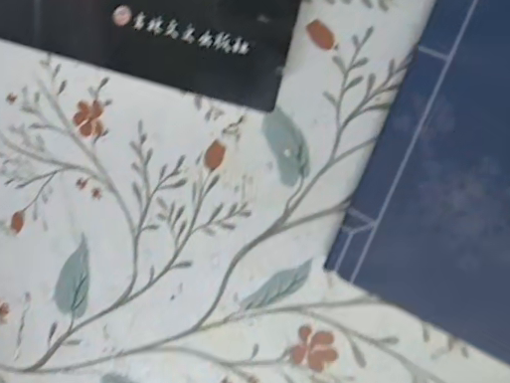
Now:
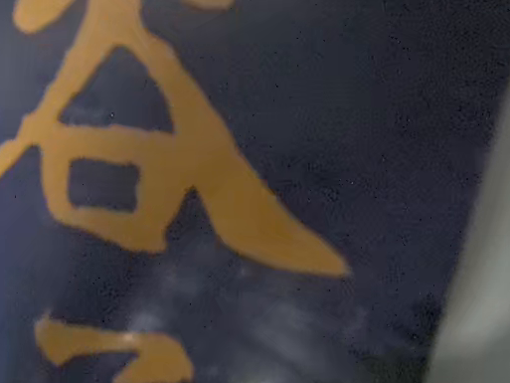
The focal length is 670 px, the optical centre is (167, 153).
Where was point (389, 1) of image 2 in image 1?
out of view
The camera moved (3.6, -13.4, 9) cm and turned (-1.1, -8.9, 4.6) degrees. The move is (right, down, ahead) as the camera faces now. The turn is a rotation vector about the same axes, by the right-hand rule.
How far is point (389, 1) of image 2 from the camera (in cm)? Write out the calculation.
Match in image 1: out of view, so can't triangulate
Depth ≈ 6.2 cm
